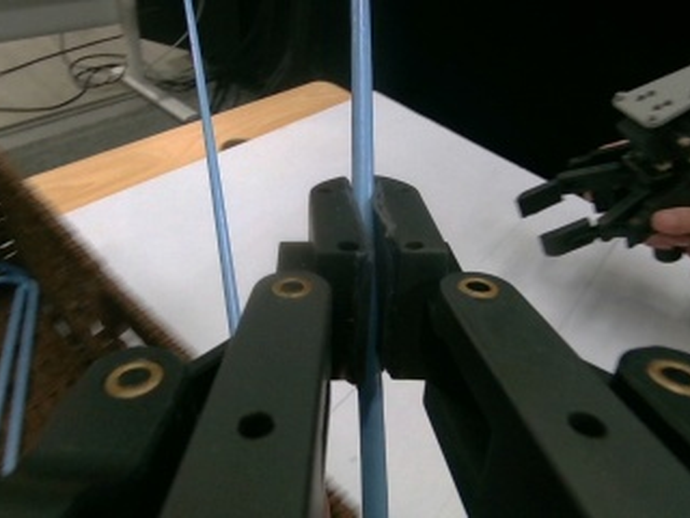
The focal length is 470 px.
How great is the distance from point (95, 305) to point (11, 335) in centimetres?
10.5

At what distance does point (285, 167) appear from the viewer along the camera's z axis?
529 millimetres

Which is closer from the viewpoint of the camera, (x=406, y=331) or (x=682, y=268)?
(x=406, y=331)

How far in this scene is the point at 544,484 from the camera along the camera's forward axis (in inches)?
1.96

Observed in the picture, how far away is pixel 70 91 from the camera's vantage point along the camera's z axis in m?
1.78

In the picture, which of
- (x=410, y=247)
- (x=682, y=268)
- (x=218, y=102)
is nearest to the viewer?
(x=410, y=247)

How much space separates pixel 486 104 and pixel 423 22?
0.23 metres

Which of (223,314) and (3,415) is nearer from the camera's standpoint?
(3,415)

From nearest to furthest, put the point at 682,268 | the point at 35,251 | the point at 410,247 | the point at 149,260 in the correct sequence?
the point at 410,247, the point at 35,251, the point at 149,260, the point at 682,268

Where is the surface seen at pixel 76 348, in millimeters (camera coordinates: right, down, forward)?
(-187, 62, 316)

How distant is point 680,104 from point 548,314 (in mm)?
194

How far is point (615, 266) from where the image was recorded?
50.5 centimetres

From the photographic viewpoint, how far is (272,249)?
431mm

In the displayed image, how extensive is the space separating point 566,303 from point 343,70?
4.007 ft

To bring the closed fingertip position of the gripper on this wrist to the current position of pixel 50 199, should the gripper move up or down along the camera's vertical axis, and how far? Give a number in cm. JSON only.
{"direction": "up", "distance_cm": 5.4}

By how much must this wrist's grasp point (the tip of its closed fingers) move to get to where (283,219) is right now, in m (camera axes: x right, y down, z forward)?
(-0.062, -0.035, 0.356)

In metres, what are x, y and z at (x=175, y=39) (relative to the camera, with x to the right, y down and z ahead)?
(-0.719, -0.927, 1.947)

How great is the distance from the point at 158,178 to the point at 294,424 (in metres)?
0.47

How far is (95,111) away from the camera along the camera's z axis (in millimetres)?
1721

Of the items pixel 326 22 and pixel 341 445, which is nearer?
pixel 341 445

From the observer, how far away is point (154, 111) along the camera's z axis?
1.80m

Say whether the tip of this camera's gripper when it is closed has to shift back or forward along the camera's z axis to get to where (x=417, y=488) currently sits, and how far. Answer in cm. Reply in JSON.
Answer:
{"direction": "forward", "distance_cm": 19.1}

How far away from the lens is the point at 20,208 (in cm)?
28.0

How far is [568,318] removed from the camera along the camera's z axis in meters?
0.44

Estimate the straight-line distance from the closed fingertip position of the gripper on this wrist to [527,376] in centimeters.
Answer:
5.6

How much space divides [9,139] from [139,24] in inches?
30.60

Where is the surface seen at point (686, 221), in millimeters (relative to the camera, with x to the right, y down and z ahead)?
(257, -28, 360)
